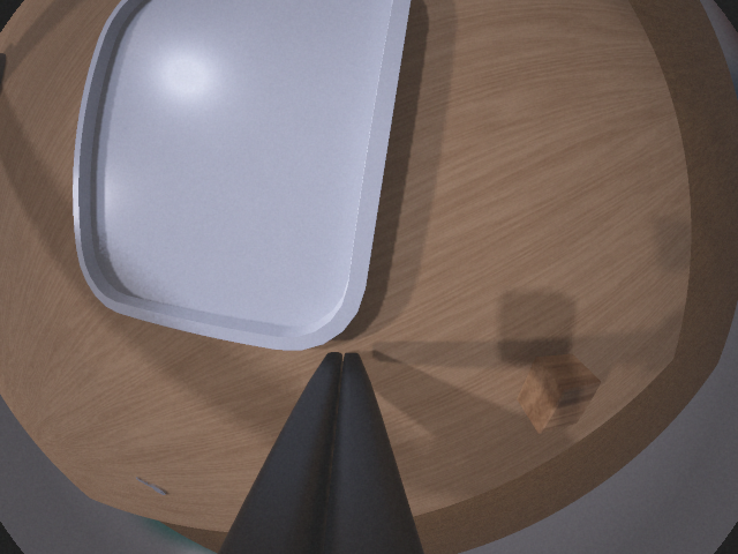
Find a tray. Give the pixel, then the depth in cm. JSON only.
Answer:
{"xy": [236, 163], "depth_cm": 9.2}

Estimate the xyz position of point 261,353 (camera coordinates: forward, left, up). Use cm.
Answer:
(12.4, 5.3, -3.7)

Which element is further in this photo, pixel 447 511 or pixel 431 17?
pixel 447 511

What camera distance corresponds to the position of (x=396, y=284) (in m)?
0.115

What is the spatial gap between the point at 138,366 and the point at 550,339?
0.252 metres

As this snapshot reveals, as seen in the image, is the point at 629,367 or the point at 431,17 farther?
the point at 629,367

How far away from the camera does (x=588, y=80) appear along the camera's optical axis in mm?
83

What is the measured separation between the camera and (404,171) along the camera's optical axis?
0.327ft

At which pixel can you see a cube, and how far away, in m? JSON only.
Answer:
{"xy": [557, 391], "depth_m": 0.107}

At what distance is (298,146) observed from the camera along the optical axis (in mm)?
92

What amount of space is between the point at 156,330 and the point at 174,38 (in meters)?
0.150

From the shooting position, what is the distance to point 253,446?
14.9 cm

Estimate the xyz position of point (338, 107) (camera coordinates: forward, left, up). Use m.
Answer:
(0.088, 0.011, 0.062)

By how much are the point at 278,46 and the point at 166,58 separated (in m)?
0.057

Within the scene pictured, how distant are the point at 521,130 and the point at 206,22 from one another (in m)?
0.148

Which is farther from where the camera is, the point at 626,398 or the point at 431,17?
the point at 626,398

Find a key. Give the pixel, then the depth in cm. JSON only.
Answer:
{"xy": [156, 486], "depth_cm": 18.5}

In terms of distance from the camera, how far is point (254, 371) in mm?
127

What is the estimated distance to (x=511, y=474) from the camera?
0.593 feet

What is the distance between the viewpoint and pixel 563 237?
0.110m
